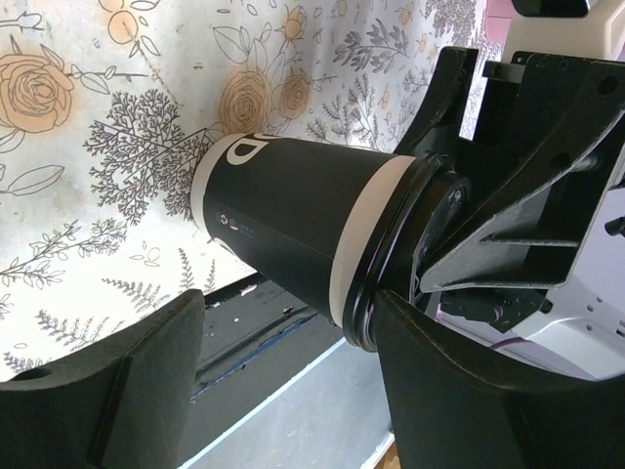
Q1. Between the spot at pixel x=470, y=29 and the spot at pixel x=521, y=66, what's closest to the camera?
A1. spot at pixel x=521, y=66

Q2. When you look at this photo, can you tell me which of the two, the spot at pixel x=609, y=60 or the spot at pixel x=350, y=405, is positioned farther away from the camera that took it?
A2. spot at pixel x=350, y=405

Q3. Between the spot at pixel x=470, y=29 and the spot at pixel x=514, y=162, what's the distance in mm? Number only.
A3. 298

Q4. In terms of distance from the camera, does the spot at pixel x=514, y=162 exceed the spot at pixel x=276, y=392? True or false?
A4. False.

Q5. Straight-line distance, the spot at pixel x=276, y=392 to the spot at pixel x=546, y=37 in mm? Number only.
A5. 317

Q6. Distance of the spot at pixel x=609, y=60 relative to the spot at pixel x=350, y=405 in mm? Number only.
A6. 473

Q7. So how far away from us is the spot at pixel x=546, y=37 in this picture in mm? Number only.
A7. 219

